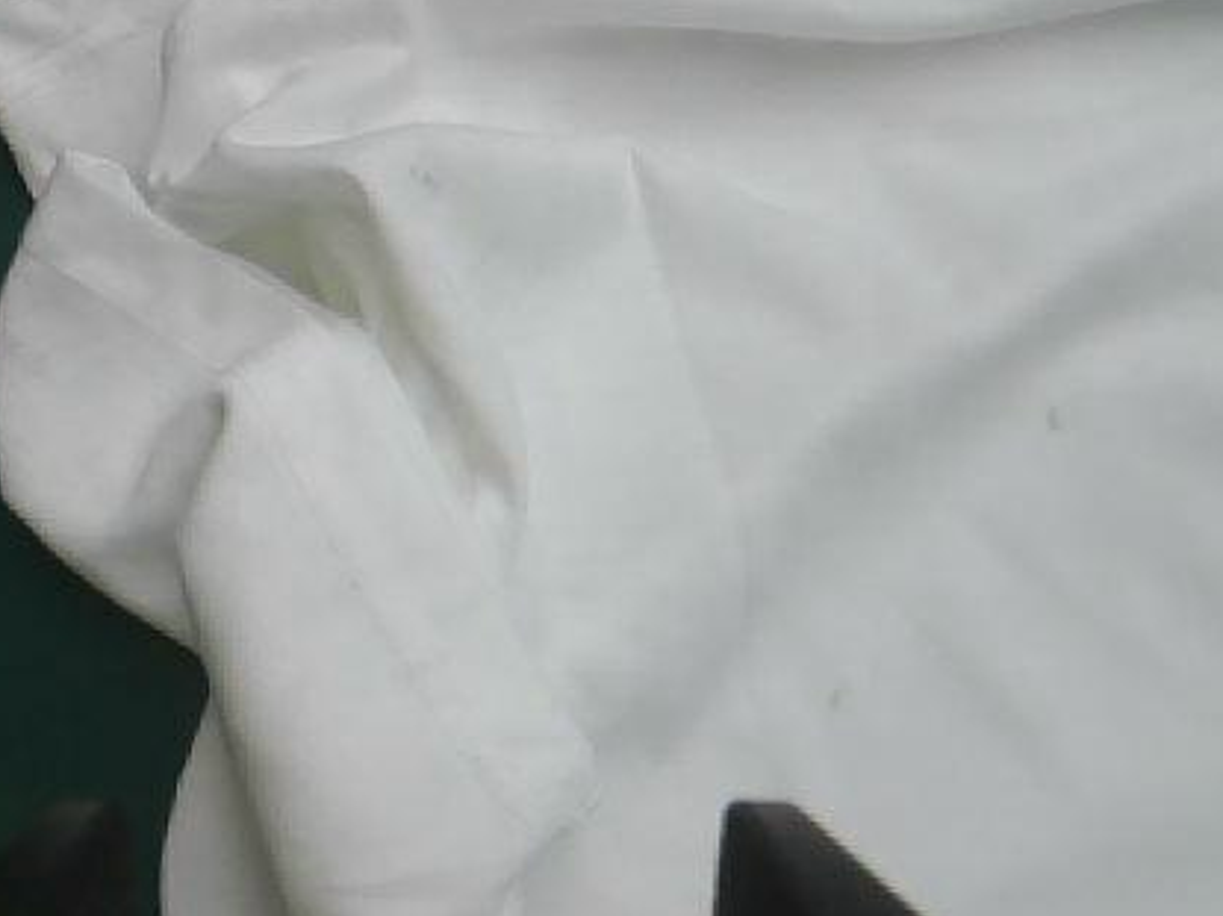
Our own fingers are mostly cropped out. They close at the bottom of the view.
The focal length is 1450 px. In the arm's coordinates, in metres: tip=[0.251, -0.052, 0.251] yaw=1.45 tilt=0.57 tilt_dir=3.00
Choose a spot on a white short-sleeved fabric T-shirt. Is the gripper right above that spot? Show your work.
White short-sleeved fabric T-shirt: pixel (652, 357)
Going straight down, the gripper lands at: (426, 863)
Offset right in the picture ≈ 0.052 m
Offset up in the picture ≈ 0.103 m
Picture right, in the arm's axes = (cos(yaw), sin(yaw)) = (cos(1.45), sin(1.45)) = (0.121, 0.993)
Picture up, in the arm's axes = (-sin(yaw), cos(yaw)) = (-0.993, 0.121)
Move = offset right × picture right + offset up × picture up = 0.052 × (0.121, 0.993) + 0.103 × (-0.993, 0.121) = (-0.096, 0.064) m
Goal = tip + move = (0.251, -0.052) + (-0.096, 0.064) = (0.155, 0.012) m
Length of the move = √((-0.096)² + 0.064²) = 0.115 m
Lined up (within 0.02 m)? 0.115 ≥ 0.02, so no
